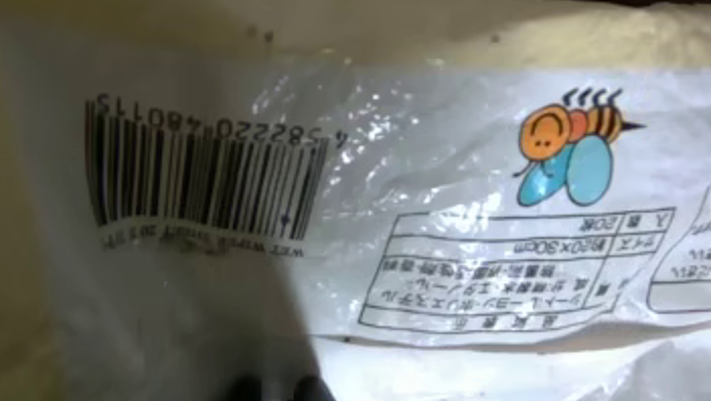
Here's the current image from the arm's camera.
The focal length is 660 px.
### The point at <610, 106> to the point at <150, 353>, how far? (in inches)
roughly 2.8 inches

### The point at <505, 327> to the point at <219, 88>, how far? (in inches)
roughly 2.3 inches

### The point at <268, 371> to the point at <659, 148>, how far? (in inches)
roughly 2.6 inches

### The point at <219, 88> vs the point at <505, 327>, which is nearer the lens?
The point at <219, 88> is nearer.

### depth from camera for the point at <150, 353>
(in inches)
3.3 inches.

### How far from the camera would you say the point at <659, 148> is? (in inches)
Roughly 4.0 inches from the viewpoint.

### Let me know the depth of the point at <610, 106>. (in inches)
Somewhere near 3.8 inches.

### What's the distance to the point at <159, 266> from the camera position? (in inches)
The point at <159, 266> sits about 3.3 inches away.

